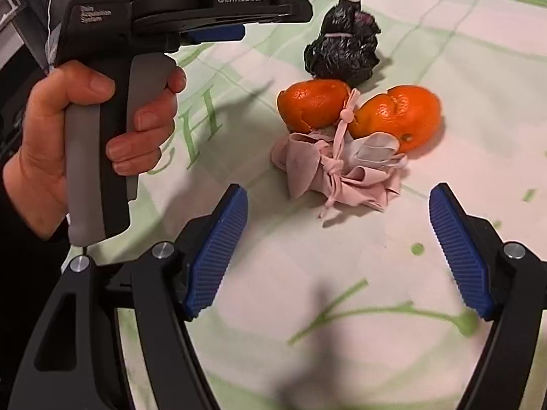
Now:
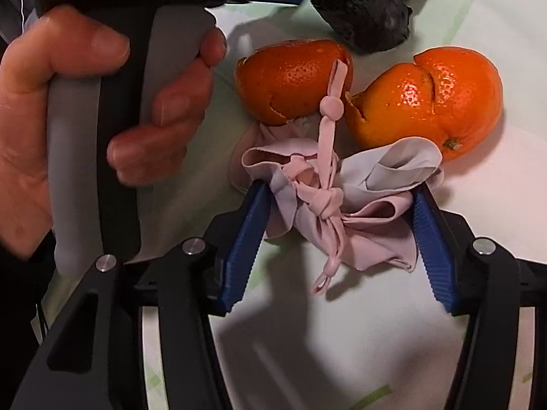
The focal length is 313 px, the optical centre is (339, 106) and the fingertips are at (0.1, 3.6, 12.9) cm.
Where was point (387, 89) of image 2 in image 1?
[370, 107]
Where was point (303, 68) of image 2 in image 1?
[322, 96]
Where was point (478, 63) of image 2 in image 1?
[425, 94]
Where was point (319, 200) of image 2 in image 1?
[329, 165]
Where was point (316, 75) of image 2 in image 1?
[330, 101]
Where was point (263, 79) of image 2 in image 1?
[297, 103]
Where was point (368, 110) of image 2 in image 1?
[360, 118]
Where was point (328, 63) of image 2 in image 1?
[338, 93]
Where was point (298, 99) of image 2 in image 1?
[318, 115]
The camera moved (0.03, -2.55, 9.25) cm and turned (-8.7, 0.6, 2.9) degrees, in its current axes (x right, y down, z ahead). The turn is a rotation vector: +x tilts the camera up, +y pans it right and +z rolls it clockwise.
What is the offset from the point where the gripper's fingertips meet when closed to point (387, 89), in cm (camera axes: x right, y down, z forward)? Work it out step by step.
Match in image 1: (370, 107)
Lens distortion: small
With the camera's turn undone = (370, 107) rotated by (8.7, -0.6, -2.9) degrees = (366, 58)
Parallax in y = 58 - 89 = -31 px
Pixels from centre = 58 - 106 = -48 px
Depth = (focal length · move down - pixels from centre · move ahead) / parallax = (313 · (-2.55) - (-48) · 9.25) / (-31) = (-798.15 - (-444)) / (-31) = -354.15 / (-31) = 11.4 cm
Right of the camera = (x - centre x) · depth / focal length = (387 - 339) · 11.4 / 313 = 1.7 cm
Down from the camera = (y - centre y) · depth / focal length = (89 - 106) · 11.4 / 313 = -0.6 cm
Offset = (right, down, depth) - fingertips = (1.7, -0.6, 11.4) - (0.1, 3.6, 12.9) = (1.6, -4.2, -1.5) cm
Between the fingers? no
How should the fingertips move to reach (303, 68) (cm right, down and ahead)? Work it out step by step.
Match in image 1: (322, 96)
Lens distortion: small
With the camera's turn undone = (322, 96) rotated by (8.7, -0.6, -2.9) degrees = (317, 49)
Parallax in y = 49 - 68 = -19 px
Pixels from centre = 49 - 106 = -57 px
Depth = (focal length · move down - pixels from centre · move ahead) / parallax = (313 · (-2.55) - (-57) · 9.25) / (-19) = (-798.15 - (-527.25)) / (-19) = -270.9 / (-19) = 14.3 cm
Right of the camera = (x - centre x) · depth / focal length = (303 - 339) · 14.3 / 313 = -1.6 cm
Down from the camera = (y - centre y) · depth / focal length = (68 - 106) · 14.3 / 313 = -1.7 cm
Offset = (right, down, depth) - fingertips = (-1.6, -1.7, 14.3) - (0.1, 3.6, 12.9) = (-1.7, -5.3, 1.4) cm
Between the fingers? no
